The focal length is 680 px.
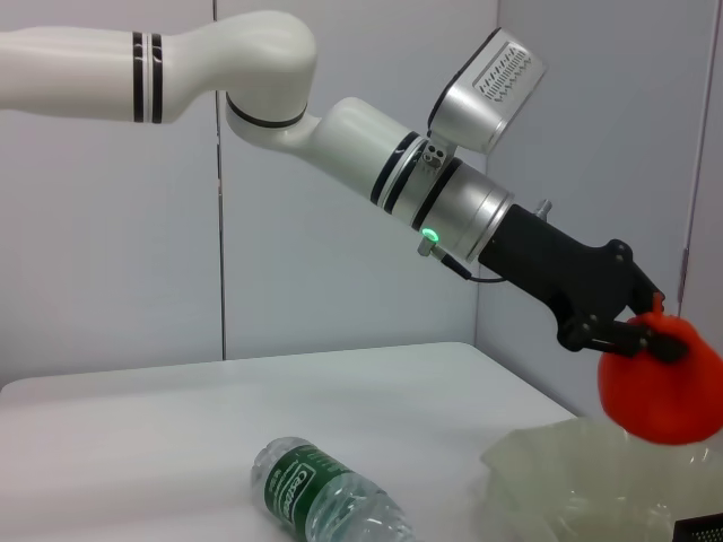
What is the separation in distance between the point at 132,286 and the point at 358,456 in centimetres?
38.1

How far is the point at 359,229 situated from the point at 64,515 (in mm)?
506

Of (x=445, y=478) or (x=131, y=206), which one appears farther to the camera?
(x=131, y=206)

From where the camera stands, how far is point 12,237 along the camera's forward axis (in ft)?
2.613

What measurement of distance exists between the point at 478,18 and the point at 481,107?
55.0 cm

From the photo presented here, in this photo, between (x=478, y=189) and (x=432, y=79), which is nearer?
(x=478, y=189)

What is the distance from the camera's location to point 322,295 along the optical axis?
926mm

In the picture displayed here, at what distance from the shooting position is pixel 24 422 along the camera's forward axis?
2.269 feet

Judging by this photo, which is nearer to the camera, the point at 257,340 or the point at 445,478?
the point at 445,478

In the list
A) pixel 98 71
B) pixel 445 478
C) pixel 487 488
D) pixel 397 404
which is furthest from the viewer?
pixel 397 404

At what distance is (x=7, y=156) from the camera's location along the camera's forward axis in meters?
0.776

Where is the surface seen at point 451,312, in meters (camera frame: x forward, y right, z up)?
(0.987, 0.119, -0.057)

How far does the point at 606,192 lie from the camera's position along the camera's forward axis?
69.4 cm

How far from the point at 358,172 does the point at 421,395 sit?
0.402m

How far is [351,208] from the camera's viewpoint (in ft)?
2.980

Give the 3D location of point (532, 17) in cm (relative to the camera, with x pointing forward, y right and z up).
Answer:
(81.8, 19.4, 30.3)

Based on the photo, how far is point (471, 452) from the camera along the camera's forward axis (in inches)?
26.02

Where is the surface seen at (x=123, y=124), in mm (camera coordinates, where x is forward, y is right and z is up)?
(802, -285, 172)

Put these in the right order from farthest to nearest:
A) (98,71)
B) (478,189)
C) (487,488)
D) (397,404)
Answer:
(397,404) → (487,488) → (478,189) → (98,71)

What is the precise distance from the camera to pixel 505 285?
0.905 metres

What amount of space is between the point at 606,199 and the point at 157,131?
51.3 centimetres

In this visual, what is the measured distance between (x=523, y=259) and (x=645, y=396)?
0.383 ft

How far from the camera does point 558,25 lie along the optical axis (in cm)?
76.6
